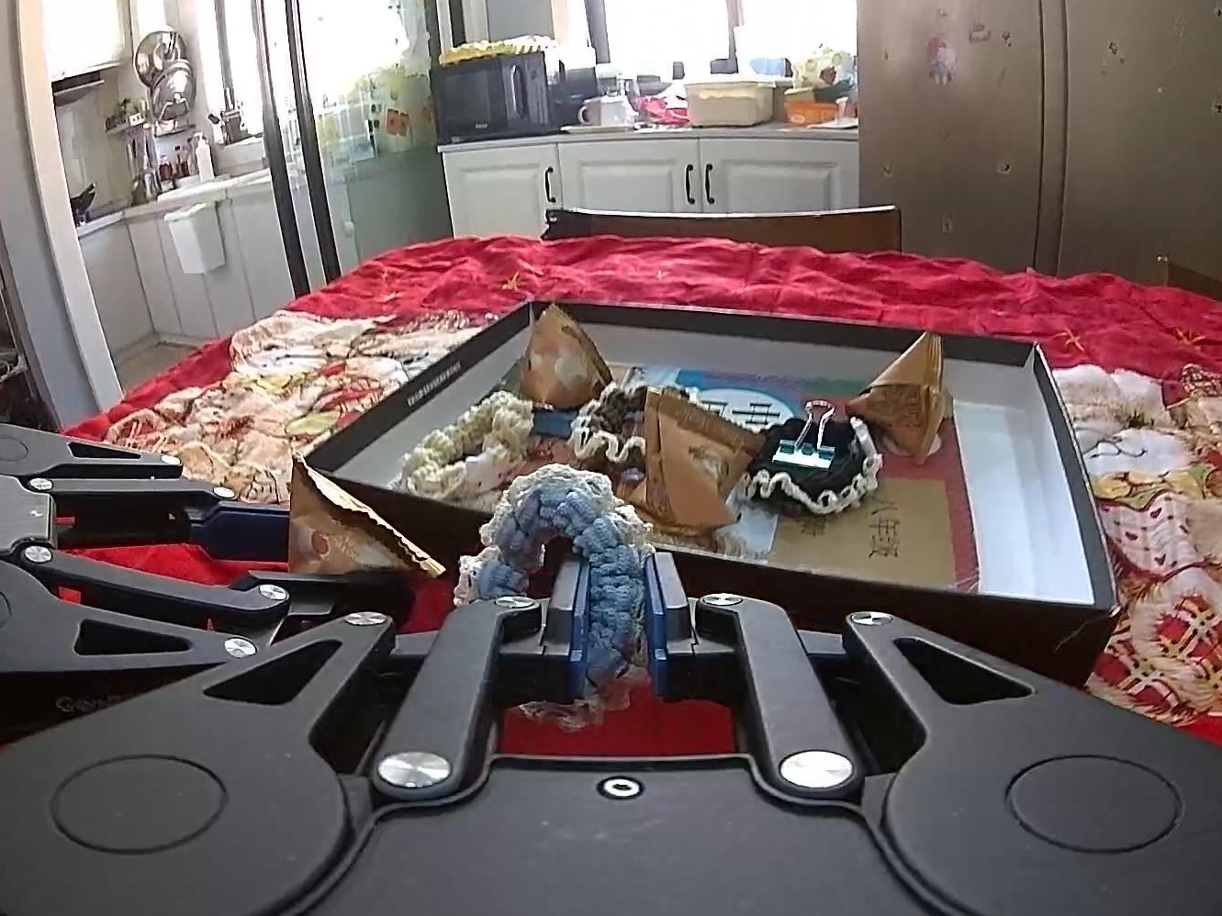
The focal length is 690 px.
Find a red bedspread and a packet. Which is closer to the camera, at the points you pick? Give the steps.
Red bedspread: pixel (1104, 321), depth ≈ 44.6 cm
Packet: pixel (564, 371), depth ≈ 35.8 cm
Comparison: 35.8 < 44.6
Closer: packet
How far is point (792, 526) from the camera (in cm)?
27.1
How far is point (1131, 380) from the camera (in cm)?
34.5
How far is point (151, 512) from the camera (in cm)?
17.5
